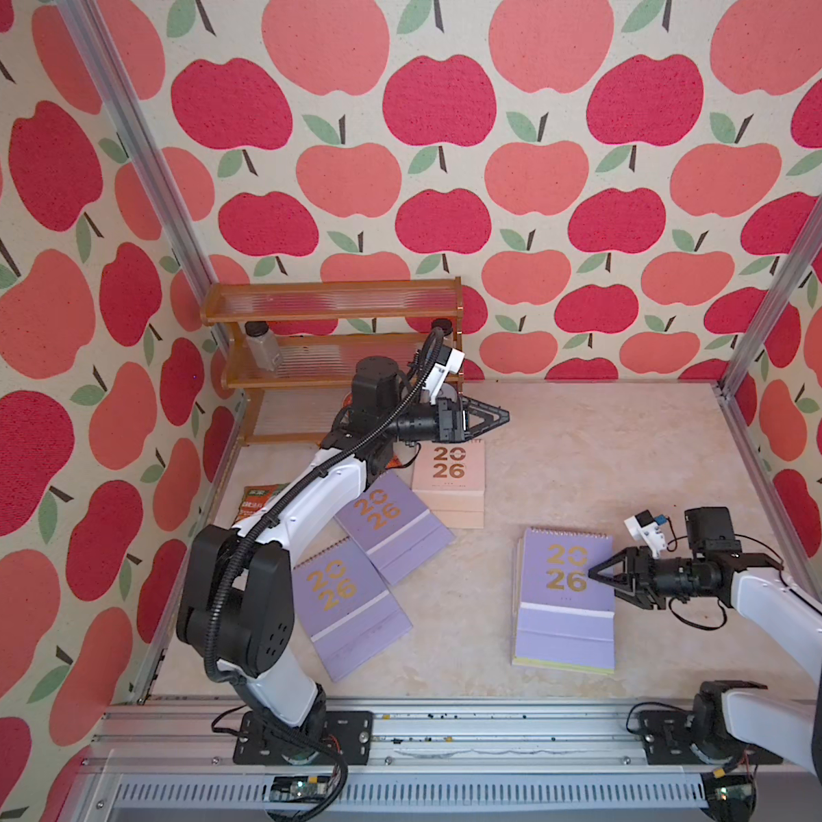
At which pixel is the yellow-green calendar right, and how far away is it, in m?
(516, 661), 0.796 m
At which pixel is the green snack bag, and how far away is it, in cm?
(254, 497), 100.4 cm
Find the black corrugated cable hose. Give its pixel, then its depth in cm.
(398, 413), 61.4 cm
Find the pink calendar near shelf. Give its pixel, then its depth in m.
(450, 479), 1.041 m
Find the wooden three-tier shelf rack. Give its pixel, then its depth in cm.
(294, 350), 118.8 cm
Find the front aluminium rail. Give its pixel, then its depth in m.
(572, 752), 0.747 m
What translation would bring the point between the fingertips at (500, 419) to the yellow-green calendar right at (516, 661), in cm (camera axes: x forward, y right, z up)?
3.4, 2.8, -38.3
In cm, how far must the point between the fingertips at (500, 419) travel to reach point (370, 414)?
20.2
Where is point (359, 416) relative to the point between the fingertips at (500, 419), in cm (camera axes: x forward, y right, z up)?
-8.4, -19.6, 0.3
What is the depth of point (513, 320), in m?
1.141
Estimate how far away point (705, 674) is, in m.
0.817
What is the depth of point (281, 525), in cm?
50.5
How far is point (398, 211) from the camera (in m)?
0.953
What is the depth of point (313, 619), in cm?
86.6
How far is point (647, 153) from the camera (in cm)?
88.0
